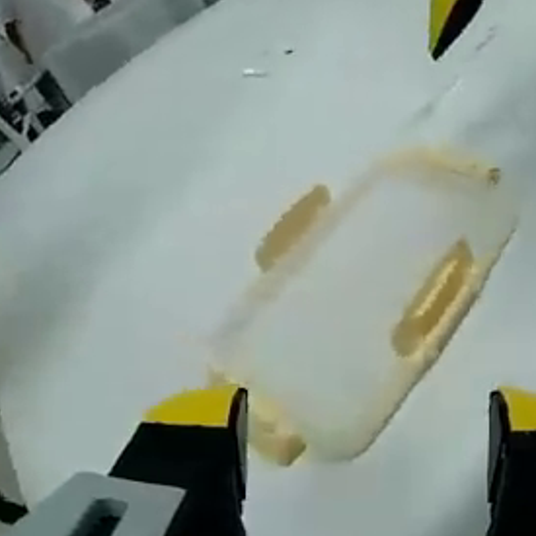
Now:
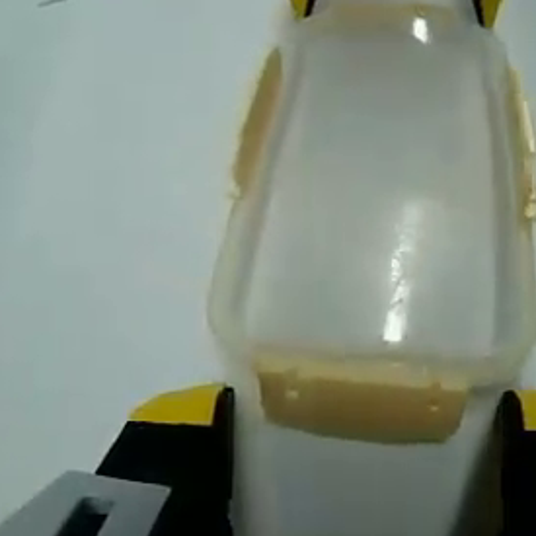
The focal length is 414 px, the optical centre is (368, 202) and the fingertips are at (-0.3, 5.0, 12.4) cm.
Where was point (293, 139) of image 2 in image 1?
[325, 247]
